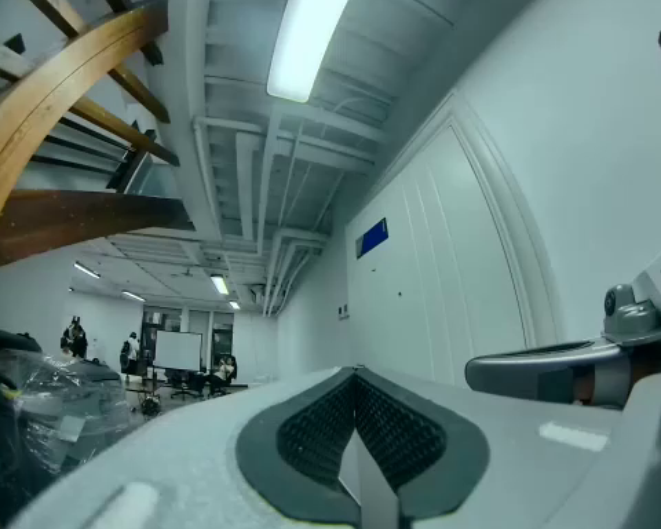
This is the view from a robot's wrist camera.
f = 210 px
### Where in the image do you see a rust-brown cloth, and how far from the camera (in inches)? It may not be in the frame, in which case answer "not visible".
not visible

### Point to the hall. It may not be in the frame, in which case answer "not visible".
(175,362)

